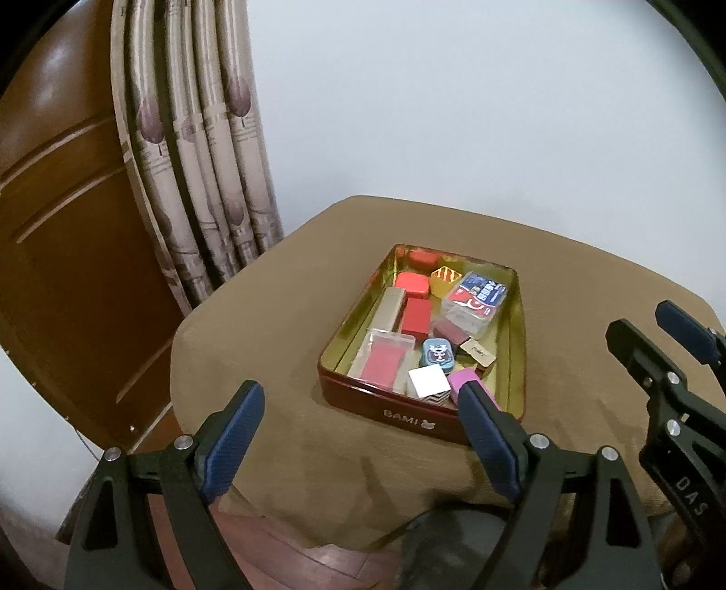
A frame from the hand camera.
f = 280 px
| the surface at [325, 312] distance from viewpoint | 343 millimetres |
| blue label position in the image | [474, 297] |
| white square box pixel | [429, 382] |
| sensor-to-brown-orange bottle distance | brown-orange bottle not found |
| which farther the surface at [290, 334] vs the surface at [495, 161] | the surface at [495, 161] |
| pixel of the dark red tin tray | [390, 410] |
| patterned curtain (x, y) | [195, 159] |
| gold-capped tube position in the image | can't see any gold-capped tube |
